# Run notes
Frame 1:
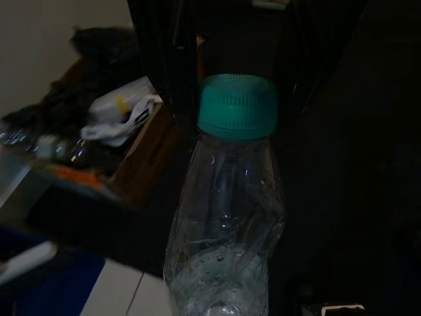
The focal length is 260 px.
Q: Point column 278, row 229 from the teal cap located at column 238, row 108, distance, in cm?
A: Approximately 6.7 cm
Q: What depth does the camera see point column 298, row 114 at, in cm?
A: Approximately 8.8 cm
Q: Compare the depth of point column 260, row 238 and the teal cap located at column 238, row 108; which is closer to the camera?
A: The teal cap located at column 238, row 108
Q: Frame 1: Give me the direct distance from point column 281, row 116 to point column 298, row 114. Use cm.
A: Approximately 0.6 cm
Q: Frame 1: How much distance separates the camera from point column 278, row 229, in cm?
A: Approximately 12.1 cm
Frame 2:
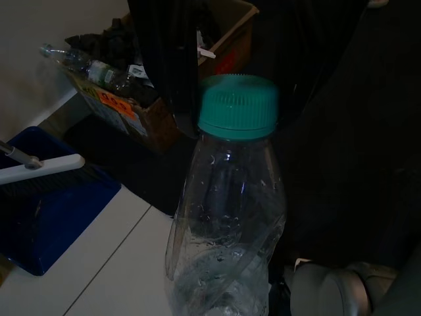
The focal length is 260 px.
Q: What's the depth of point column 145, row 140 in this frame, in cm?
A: Approximately 69.7 cm
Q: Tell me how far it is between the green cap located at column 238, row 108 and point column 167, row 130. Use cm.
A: Approximately 61.8 cm
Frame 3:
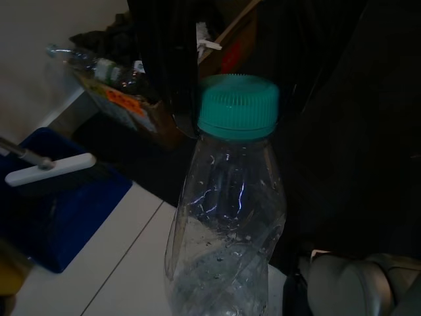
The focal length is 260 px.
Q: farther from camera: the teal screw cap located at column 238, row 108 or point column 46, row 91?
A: Point column 46, row 91
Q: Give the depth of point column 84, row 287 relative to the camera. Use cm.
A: Approximately 57.6 cm
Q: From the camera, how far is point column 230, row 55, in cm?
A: Approximately 77.5 cm
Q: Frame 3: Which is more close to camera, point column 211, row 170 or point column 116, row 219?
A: Point column 211, row 170
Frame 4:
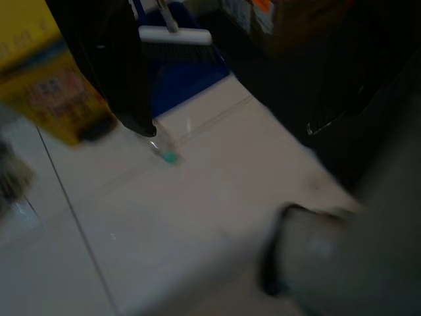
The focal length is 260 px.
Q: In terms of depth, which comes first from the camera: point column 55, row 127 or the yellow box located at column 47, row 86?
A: The yellow box located at column 47, row 86
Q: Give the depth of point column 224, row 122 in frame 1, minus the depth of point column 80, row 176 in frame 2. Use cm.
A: -57.9 cm
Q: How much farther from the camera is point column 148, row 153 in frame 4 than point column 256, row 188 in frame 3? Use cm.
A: 49.6 cm
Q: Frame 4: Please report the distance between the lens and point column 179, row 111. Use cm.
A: Approximately 63.5 cm
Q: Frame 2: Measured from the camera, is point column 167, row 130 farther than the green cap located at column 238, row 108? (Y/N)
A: Y
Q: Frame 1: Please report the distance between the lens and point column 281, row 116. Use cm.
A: Approximately 9.1 cm
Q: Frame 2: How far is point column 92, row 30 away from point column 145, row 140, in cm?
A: Approximately 33.9 cm
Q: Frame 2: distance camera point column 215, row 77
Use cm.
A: Approximately 9.0 cm
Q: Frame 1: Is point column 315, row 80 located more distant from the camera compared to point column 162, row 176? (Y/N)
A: N
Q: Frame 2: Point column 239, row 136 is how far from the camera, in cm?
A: Approximately 8.4 cm
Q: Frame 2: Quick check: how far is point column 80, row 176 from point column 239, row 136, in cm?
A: Approximately 66.9 cm
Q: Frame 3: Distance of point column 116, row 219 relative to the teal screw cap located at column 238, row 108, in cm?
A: Approximately 64.3 cm
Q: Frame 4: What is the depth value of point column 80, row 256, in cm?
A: Approximately 50.8 cm
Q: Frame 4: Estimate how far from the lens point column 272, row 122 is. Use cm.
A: Approximately 58.4 cm
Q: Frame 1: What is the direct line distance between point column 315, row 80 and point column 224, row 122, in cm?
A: Approximately 2.9 cm
